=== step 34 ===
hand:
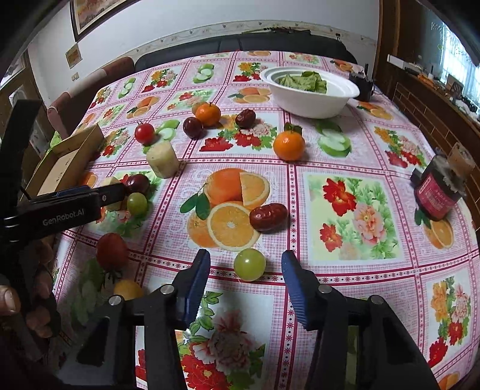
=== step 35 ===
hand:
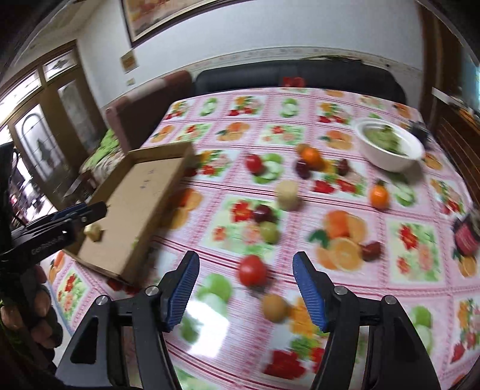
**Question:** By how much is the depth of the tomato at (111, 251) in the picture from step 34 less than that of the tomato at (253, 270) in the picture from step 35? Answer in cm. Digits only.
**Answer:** 5.2

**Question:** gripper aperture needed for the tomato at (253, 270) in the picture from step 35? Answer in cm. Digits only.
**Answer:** 3.0

